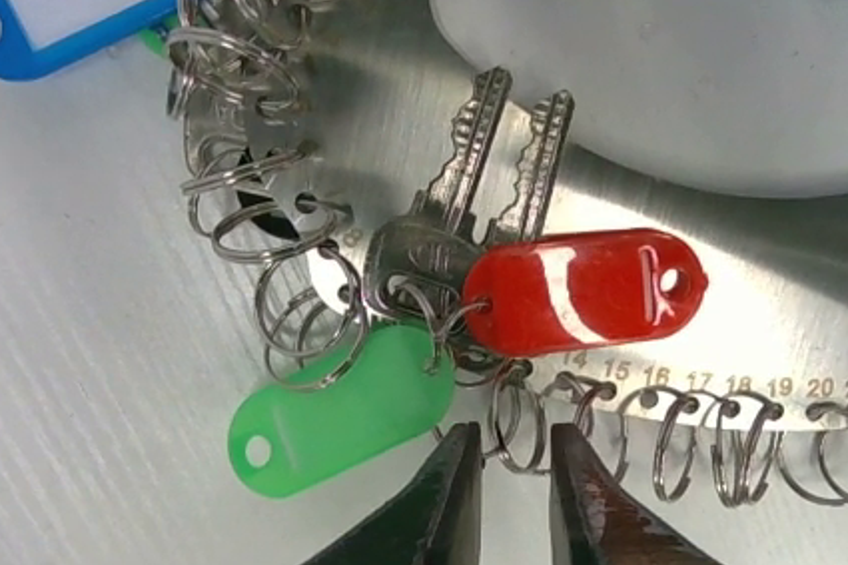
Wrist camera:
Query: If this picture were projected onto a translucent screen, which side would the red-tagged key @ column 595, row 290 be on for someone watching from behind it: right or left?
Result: left
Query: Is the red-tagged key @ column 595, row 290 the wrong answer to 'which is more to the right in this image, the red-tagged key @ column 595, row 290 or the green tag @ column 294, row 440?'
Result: no
